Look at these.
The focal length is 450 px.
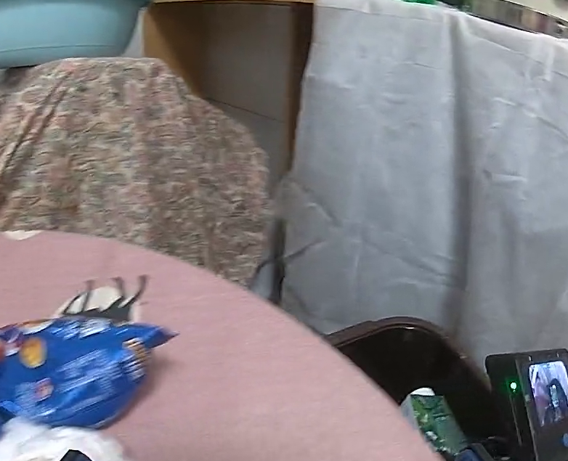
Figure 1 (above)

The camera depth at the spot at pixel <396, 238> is 0.592 m.
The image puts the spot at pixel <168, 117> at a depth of 0.735 m.
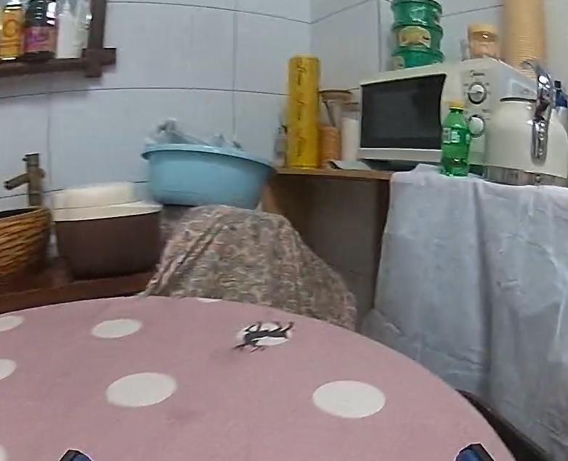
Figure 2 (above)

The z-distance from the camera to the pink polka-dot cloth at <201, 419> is 0.354 m.
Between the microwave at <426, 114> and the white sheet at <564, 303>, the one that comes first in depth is the white sheet.
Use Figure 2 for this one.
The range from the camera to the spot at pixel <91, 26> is 1.160 m.
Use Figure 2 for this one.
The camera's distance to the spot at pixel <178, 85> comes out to 1.351 m.
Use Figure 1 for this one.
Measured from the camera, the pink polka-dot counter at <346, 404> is 0.237 m away.
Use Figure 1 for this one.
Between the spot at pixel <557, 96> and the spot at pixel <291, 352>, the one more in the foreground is the spot at pixel <291, 352>.
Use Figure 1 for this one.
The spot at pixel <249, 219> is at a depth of 0.942 m.
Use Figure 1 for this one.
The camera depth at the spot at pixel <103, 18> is 0.645 m.
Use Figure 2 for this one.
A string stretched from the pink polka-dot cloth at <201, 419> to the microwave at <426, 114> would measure 0.884 m.
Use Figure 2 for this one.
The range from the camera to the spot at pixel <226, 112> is 1.440 m.
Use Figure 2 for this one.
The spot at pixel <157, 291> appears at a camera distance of 0.898 m.
